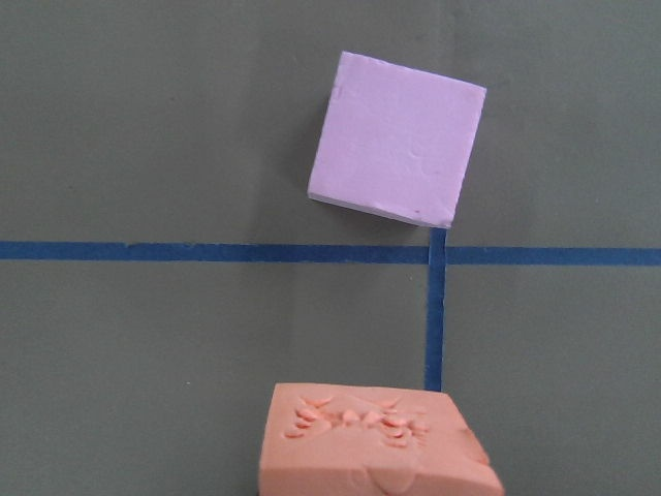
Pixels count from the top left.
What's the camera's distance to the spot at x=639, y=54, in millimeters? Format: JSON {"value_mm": 258}
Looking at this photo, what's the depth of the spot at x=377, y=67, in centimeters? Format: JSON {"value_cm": 19.6}
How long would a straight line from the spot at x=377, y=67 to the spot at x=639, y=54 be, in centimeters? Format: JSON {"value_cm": 16.4}
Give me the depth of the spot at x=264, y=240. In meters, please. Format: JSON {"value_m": 0.257}
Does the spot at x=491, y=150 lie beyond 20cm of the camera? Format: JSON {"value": true}
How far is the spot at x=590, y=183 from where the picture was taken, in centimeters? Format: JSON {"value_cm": 26.2}
